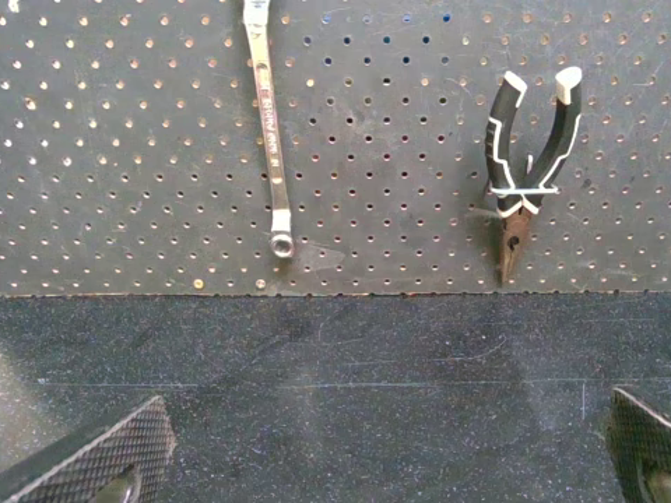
1. L/R offset to the wrench at 266,126 from the tips? I need it in cm. Round it. Use a full sentence.
Laterally, the wrench at 266,126 lies away from the gripper tips by 9 centimeters to the left.
2. Along the approach direction, how far must the gripper still advance to reach the wrench at 266,126? I need it in cm. Round it. Use a full sentence.
The along-axis distance from the fingertips to the wrench at 266,126 works out to 24 centimeters.
